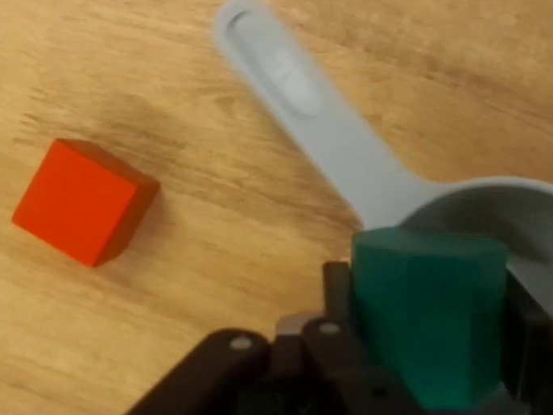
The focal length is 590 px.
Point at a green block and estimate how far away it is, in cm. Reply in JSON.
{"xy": [434, 301], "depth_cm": 13.7}
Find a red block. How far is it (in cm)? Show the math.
Location: (71, 200)
Endpoints: (35, 173), (135, 231)
Size in pixels = √((135 - 35)² + (231 - 173)²) = 116 px
True size ≈ 3.9 cm
Distance = focal length × true size / size in pixels = 590 × 3.9 / 116 = 19.8 cm
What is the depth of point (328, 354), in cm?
11.5
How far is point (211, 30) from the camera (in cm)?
21.6
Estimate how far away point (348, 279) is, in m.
0.152
